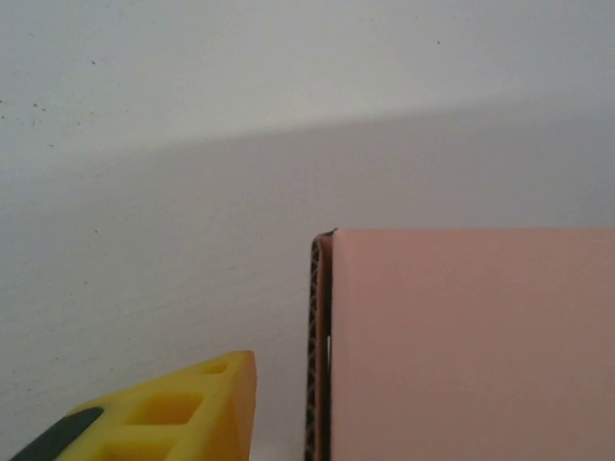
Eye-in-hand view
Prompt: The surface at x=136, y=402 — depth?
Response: 7 centimeters

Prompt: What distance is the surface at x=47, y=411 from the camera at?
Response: 11 centimeters

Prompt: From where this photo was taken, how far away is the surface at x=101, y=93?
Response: 14 centimeters

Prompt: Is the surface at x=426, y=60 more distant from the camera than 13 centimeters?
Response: yes

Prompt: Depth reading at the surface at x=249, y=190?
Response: 15 centimeters

